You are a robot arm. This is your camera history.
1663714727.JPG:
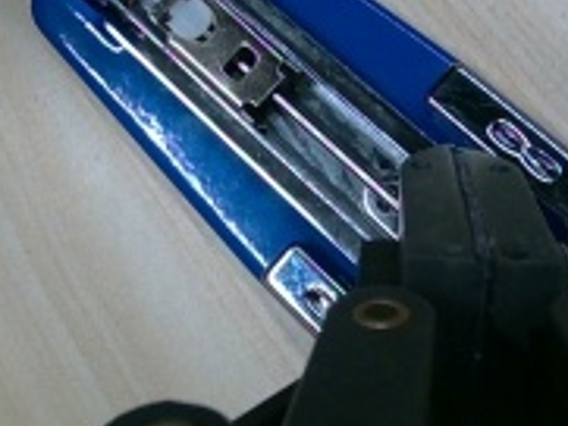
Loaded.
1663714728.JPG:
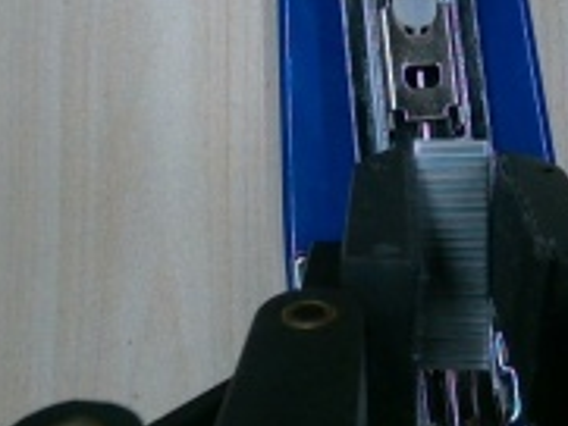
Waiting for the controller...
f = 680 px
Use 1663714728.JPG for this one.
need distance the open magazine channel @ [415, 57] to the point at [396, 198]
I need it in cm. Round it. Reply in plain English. In the real scene, the open magazine channel @ [415, 57] and the point at [396, 198] are separated by 4 cm, point to point.
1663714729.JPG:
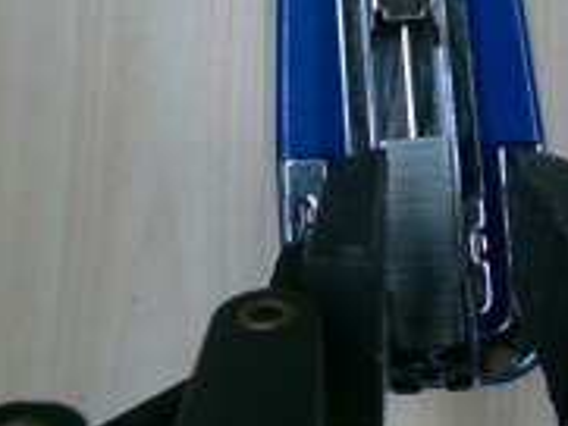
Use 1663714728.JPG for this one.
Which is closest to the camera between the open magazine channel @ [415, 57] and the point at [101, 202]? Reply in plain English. Of the point at [101, 202] and the open magazine channel @ [415, 57], the one nearer the lens is the open magazine channel @ [415, 57].
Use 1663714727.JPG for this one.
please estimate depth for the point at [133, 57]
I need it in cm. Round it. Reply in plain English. Along the camera's viewing axis, the point at [133, 57] is 15 cm out.
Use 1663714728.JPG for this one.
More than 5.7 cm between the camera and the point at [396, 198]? Yes.
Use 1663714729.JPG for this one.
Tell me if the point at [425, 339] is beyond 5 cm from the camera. Yes.
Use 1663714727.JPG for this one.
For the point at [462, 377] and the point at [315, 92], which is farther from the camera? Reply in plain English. Of the point at [462, 377] and the point at [315, 92], the camera is farther from the point at [315, 92].
